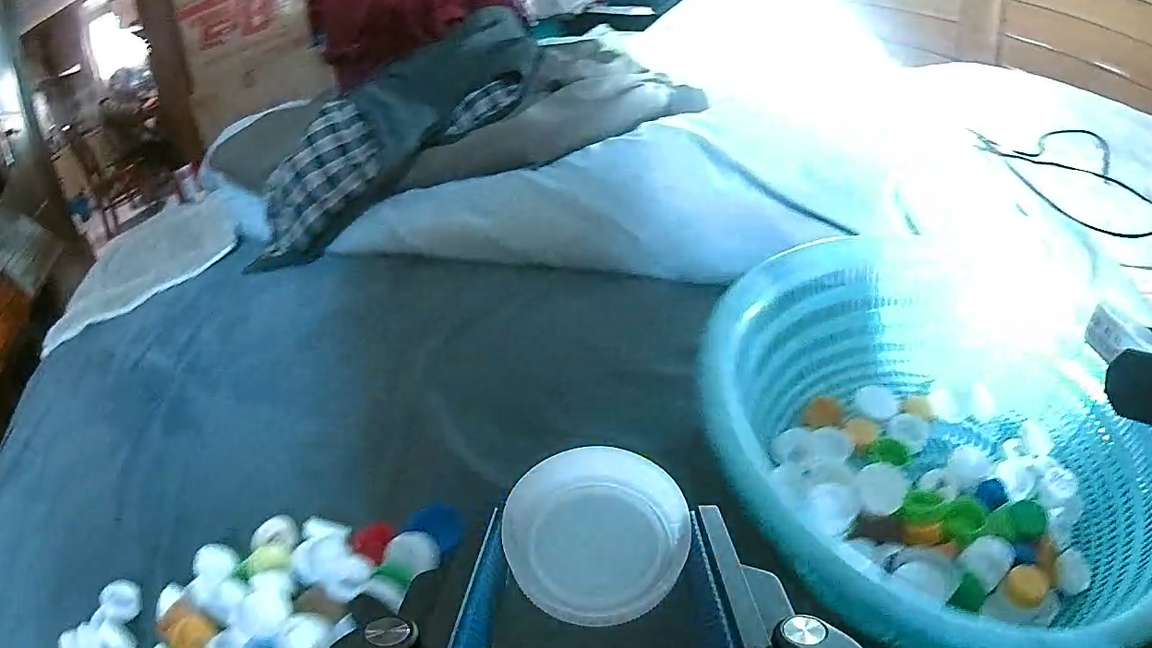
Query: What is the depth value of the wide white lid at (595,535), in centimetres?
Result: That's 11.2 centimetres.
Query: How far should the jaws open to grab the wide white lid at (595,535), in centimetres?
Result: Roughly 3.9 centimetres.
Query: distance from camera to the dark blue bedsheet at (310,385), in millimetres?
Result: It's roughly 485 millimetres from the lens.
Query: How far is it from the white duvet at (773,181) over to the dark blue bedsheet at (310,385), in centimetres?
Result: The distance is about 53.1 centimetres.
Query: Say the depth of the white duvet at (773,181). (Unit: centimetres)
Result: It's roughly 58.8 centimetres from the lens.
